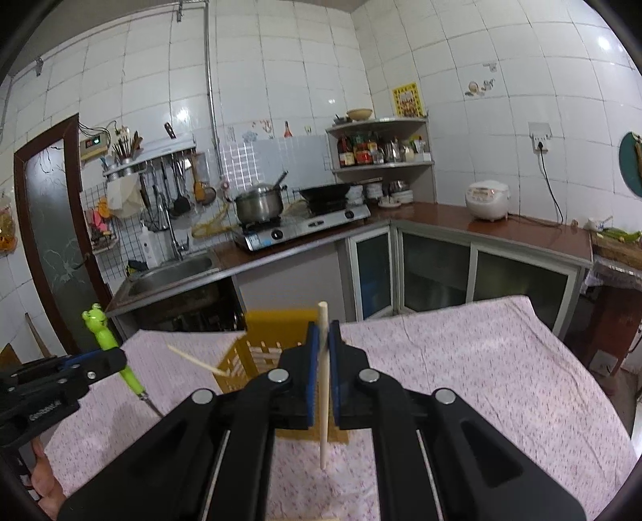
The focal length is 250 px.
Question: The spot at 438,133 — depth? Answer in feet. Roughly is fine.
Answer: That's 5 ft.

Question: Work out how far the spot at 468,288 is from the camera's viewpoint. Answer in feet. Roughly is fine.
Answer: 3 ft, roughly.

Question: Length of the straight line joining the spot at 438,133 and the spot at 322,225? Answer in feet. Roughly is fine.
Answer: Straight line: 4 ft.

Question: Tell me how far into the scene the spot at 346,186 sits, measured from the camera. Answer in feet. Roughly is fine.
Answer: It's roughly 4 ft from the lens.

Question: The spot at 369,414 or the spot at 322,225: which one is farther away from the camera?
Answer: The more distant is the spot at 322,225.

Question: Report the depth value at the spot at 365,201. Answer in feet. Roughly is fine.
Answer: Its depth is about 6 ft.

